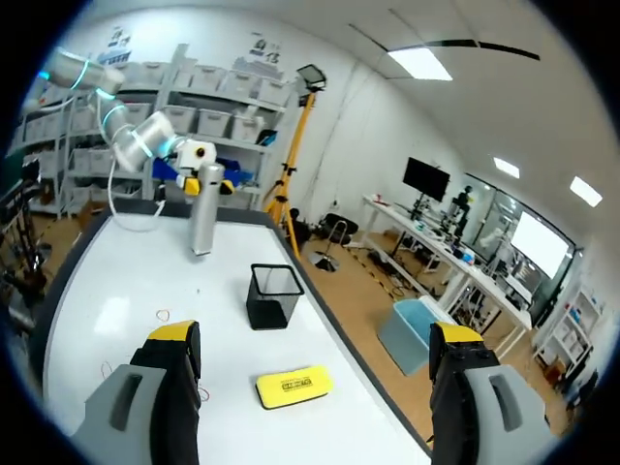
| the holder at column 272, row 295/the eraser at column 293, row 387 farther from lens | the holder |
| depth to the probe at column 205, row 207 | 35 cm |
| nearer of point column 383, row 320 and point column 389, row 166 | point column 383, row 320 |
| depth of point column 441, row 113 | 264 cm |
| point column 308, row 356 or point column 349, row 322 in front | point column 308, row 356 |
